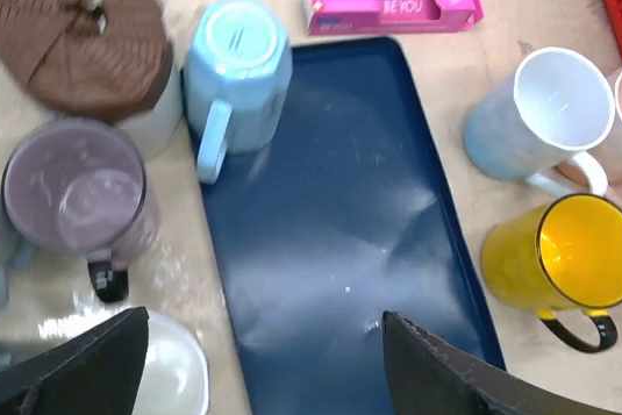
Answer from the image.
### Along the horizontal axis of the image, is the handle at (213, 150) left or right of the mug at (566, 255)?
left

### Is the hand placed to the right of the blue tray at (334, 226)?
Nope

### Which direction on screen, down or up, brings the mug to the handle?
up

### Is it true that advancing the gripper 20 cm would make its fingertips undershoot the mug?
Nope

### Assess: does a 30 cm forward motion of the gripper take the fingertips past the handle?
Yep

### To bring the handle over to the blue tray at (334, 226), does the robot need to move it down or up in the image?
down

